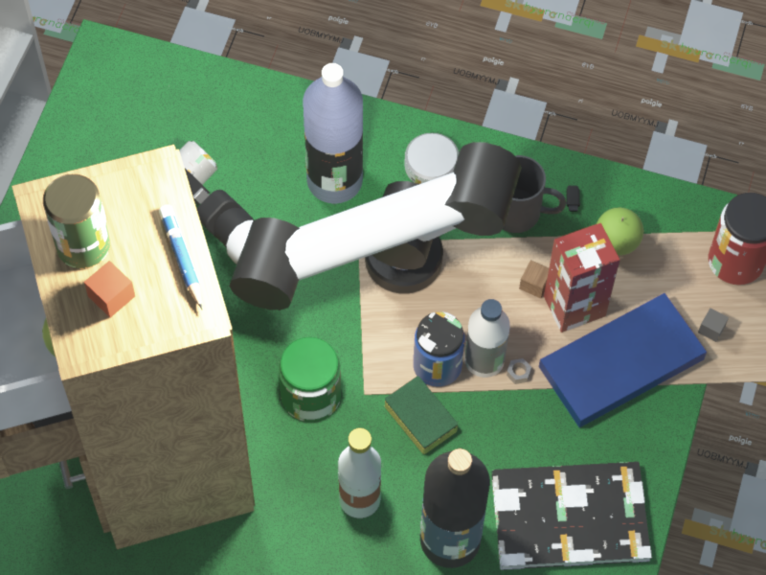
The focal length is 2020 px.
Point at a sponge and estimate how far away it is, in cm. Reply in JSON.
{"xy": [420, 415], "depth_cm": 296.7}
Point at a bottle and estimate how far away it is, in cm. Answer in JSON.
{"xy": [359, 475], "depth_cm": 279.4}
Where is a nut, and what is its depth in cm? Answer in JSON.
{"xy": [520, 364], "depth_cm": 302.6}
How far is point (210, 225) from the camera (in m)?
2.94
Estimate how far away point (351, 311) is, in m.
3.08
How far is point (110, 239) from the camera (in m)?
2.45
